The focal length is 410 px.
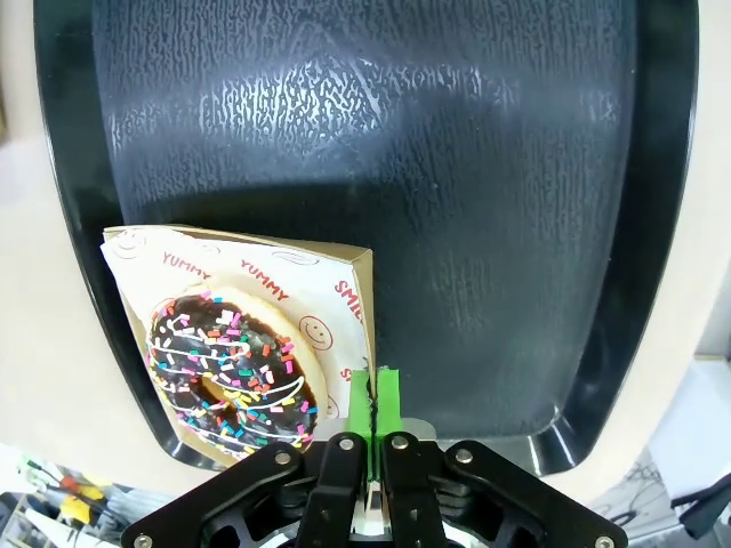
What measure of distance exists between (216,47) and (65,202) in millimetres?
102

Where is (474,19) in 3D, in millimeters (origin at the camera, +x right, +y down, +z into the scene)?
(41, -104, 138)

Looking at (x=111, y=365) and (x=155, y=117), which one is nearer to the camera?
(x=155, y=117)

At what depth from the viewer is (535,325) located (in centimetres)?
20.8

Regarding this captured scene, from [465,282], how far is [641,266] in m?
0.089

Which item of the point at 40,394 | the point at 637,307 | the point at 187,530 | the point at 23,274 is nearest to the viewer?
the point at 187,530

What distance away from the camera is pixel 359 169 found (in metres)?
0.171

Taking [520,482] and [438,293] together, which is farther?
[438,293]

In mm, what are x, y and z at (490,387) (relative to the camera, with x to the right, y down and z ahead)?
(70, 61, 231)

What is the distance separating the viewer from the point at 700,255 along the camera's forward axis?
186mm

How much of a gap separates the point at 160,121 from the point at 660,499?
9.303 ft

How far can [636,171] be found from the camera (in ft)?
0.522

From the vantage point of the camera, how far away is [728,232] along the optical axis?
0.583ft

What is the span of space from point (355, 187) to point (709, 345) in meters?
1.767

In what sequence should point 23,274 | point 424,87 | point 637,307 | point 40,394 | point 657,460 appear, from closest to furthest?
1. point 424,87
2. point 637,307
3. point 23,274
4. point 40,394
5. point 657,460

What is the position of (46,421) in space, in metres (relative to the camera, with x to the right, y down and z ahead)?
(-0.317, 0.135, 0.299)

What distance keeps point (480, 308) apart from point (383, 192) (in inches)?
3.03

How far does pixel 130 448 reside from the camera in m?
0.296

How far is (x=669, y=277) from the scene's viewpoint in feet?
0.639

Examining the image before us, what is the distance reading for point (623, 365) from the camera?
19.2 cm

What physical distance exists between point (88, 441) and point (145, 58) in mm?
334

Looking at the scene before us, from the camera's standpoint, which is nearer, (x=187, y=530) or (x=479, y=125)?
(x=187, y=530)

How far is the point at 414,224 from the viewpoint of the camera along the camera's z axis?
0.183 m
